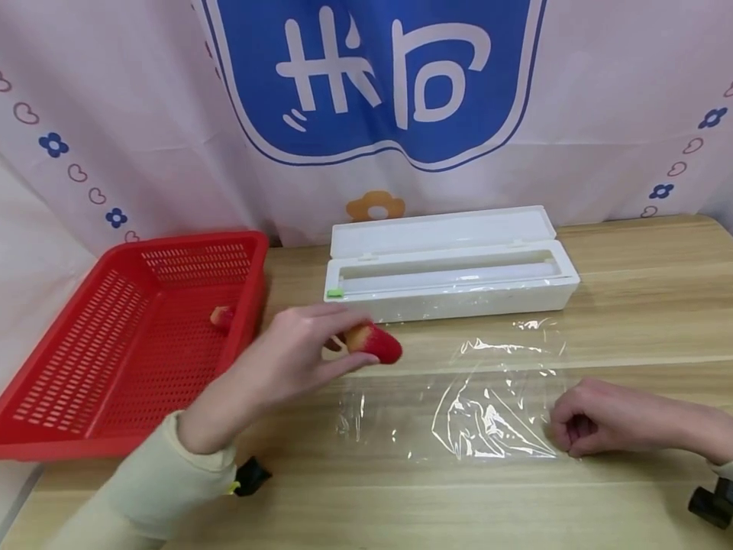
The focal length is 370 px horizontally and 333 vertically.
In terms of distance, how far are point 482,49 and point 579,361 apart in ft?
1.47

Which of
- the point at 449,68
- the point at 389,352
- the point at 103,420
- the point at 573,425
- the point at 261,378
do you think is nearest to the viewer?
the point at 261,378

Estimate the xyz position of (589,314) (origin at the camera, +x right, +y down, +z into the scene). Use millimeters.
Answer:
(321, 64, 513)

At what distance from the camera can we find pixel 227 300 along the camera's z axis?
0.63m

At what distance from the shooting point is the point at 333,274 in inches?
21.30

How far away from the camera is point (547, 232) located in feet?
1.73

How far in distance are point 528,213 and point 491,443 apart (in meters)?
0.36

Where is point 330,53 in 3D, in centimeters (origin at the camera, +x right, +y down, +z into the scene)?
(-4.2, -29.0, 43.7)

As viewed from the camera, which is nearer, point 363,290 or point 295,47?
point 295,47

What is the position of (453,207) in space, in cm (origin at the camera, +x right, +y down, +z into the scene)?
(14.8, -12.7, 62.1)

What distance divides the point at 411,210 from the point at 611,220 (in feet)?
1.21

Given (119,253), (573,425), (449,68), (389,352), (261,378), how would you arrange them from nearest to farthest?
(261,378) < (389,352) < (573,425) < (449,68) < (119,253)

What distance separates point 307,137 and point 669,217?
0.64 meters

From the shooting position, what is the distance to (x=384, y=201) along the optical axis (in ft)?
2.02

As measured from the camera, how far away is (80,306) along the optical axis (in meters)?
0.54

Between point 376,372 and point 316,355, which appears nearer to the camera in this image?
point 316,355

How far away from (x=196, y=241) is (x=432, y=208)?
1.289 feet

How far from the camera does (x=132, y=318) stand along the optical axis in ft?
1.98

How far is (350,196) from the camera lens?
601 millimetres

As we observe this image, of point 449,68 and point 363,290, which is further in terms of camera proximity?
point 363,290

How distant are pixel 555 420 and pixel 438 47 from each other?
1.611 ft

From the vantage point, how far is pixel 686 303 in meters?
0.51

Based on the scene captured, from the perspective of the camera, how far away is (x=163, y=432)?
0.28 metres
